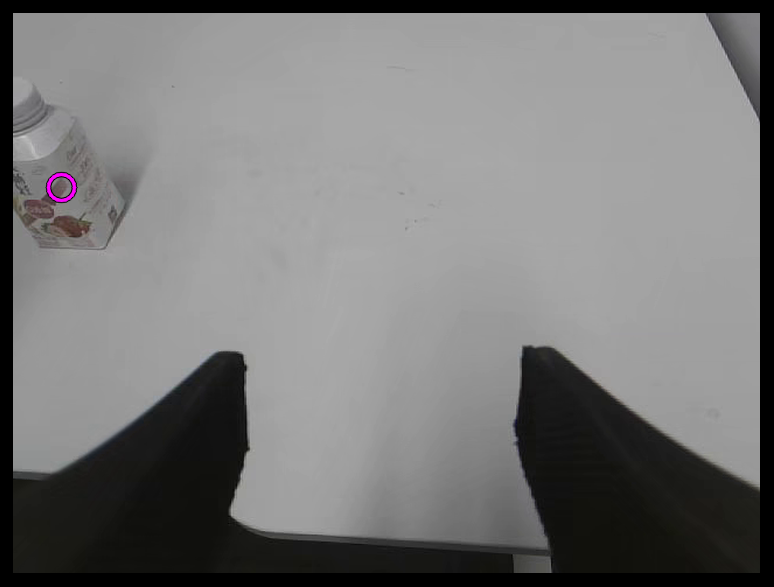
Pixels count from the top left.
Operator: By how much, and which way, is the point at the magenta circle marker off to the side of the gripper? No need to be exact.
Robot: Left 0.22 m
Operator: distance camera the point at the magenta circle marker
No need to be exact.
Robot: 0.40 m
